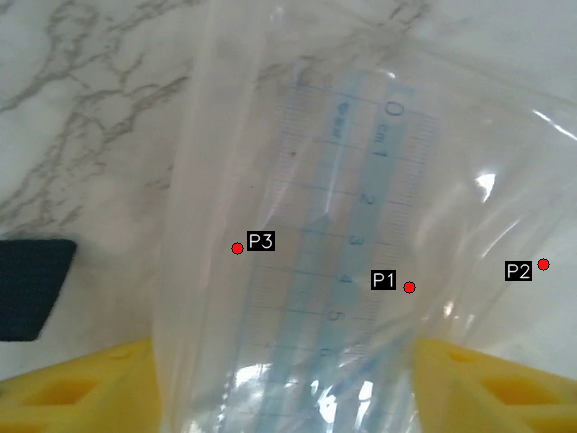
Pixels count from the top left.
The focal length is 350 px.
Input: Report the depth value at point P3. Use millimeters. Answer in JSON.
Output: {"value_mm": 86}
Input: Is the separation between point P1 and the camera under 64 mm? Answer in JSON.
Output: {"value": false}
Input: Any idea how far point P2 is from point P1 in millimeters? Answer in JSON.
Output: {"value_mm": 40}
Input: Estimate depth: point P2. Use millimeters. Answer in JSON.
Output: {"value_mm": 99}
